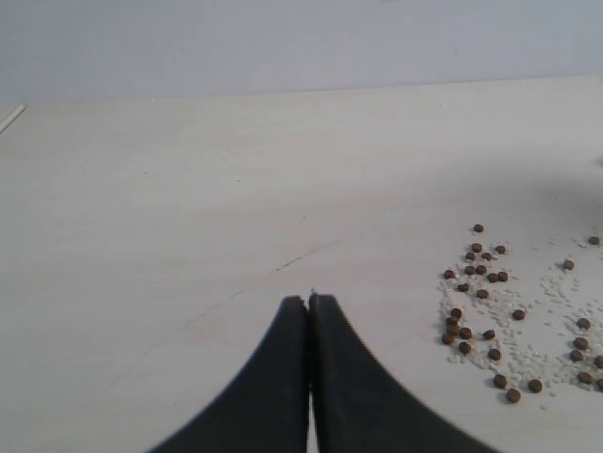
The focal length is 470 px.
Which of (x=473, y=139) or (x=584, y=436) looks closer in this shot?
(x=584, y=436)

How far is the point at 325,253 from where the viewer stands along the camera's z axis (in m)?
0.399

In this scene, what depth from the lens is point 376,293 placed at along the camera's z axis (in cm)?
36.0

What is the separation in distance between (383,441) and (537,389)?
0.273 metres

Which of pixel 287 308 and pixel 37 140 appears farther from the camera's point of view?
pixel 37 140

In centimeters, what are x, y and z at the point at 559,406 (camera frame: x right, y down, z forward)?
(15.0, 10.4, 28.4)

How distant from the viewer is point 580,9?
60.9 centimetres

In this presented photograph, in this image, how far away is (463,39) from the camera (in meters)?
0.632

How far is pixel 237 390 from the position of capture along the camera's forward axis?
0.078m

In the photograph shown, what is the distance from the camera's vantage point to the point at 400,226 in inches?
16.56

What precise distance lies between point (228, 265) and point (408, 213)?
0.170 m

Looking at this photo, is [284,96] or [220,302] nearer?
[220,302]

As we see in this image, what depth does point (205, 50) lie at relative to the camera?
627 mm

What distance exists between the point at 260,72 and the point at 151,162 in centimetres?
21.7

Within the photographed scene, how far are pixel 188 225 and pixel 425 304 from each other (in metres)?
0.221

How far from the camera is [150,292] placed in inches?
14.68

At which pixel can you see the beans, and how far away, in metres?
(482, 293), 0.352 metres

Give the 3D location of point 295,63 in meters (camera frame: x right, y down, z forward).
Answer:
(-0.009, -0.224, 0.643)
